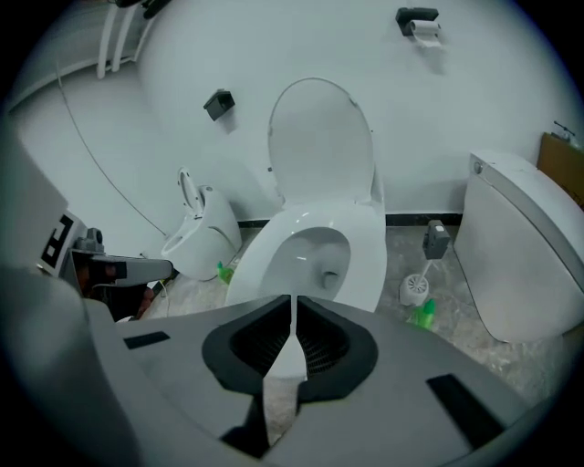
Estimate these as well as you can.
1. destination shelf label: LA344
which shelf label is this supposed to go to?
it should go to the shelf labelled LA344.
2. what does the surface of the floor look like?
it's a greyish floor with a mottled, marble-like pattern.
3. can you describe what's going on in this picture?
it's a fisheye view of a bathroom or showroom with several white fixtures along pale walls, including a toilet in the middle with its lid up. a grey gripper with black parts fills the bottom of the view. there are also some green bottles on the floor and a toilet paper roll on the wall.
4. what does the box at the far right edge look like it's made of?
brown cardboard
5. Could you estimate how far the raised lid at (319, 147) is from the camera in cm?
around 38cm
